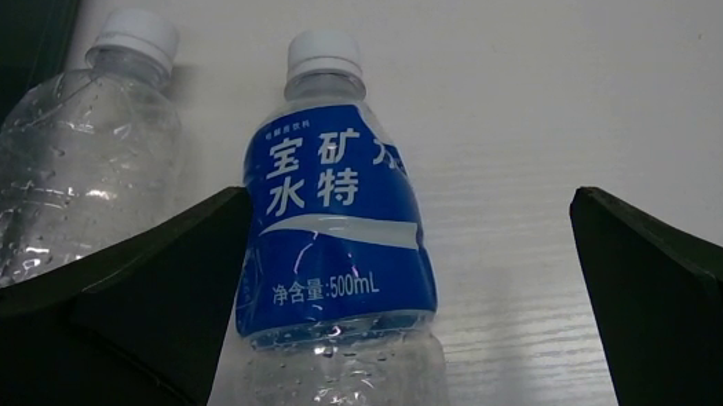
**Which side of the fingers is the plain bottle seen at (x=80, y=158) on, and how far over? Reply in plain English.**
Roughly 11.4cm left for the plain bottle seen at (x=80, y=158).

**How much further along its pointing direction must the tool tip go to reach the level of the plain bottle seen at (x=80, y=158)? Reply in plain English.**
Something like 3.2cm.

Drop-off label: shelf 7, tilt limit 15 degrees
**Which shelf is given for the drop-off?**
Shelf 7

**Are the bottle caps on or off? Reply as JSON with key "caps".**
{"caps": "on"}

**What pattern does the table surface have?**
Faint wood grain

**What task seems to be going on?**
Picking up a bottle

